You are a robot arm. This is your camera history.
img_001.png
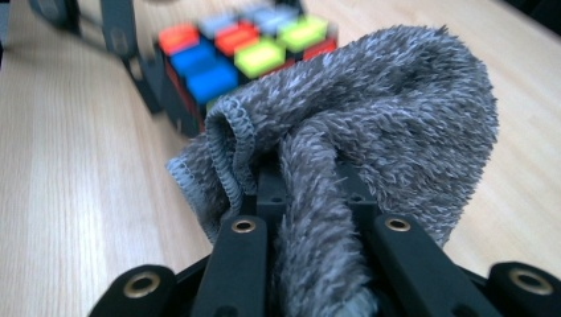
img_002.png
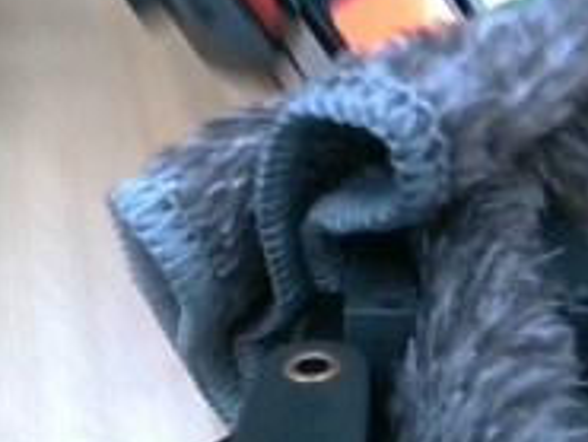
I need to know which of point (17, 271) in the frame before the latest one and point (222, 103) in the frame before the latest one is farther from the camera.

point (17, 271) in the frame before the latest one

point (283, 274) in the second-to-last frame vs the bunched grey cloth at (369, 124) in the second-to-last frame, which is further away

bunched grey cloth at (369, 124) in the second-to-last frame

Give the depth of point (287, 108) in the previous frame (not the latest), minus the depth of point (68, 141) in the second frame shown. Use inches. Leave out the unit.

-6.8

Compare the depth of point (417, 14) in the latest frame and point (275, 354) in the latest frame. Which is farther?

point (417, 14) in the latest frame

